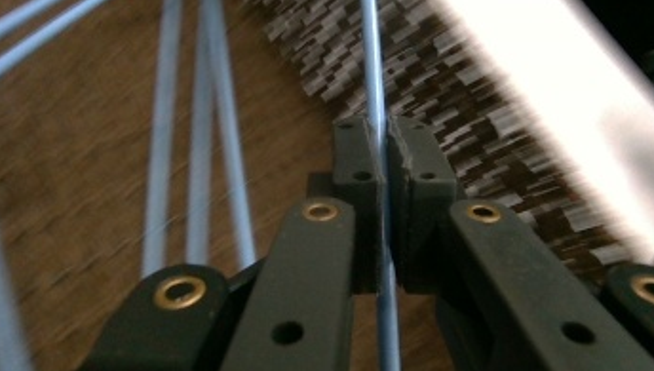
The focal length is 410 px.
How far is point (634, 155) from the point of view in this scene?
0.47m

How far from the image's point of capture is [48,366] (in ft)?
0.55

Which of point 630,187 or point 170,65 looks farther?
point 630,187

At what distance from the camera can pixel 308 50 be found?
0.27 metres

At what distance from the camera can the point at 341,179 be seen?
8.9 cm

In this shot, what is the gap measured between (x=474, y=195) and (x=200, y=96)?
0.17 meters

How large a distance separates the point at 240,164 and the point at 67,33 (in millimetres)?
117

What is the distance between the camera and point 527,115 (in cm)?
17.7

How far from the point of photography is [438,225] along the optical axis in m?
0.09

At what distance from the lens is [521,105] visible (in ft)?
0.58

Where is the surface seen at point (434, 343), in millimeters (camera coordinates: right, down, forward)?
(64, 94, 241)

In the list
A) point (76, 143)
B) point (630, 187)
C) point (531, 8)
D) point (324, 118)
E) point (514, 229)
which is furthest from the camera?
point (531, 8)

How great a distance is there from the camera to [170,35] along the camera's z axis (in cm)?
26.3

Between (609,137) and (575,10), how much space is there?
0.25 meters

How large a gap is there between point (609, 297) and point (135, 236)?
0.20 meters

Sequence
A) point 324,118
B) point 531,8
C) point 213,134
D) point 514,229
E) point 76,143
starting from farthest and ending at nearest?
point 531,8
point 324,118
point 213,134
point 76,143
point 514,229

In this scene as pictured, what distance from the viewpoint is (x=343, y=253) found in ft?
0.22

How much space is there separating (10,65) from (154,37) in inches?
2.93

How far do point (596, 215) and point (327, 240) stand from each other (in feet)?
0.49

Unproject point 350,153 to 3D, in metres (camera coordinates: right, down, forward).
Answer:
(0.006, -0.008, 0.099)

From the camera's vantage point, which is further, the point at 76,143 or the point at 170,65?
the point at 170,65

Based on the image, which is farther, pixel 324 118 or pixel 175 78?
pixel 324 118

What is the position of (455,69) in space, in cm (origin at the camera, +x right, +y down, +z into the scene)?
(6.2, -5.5, 19.4)
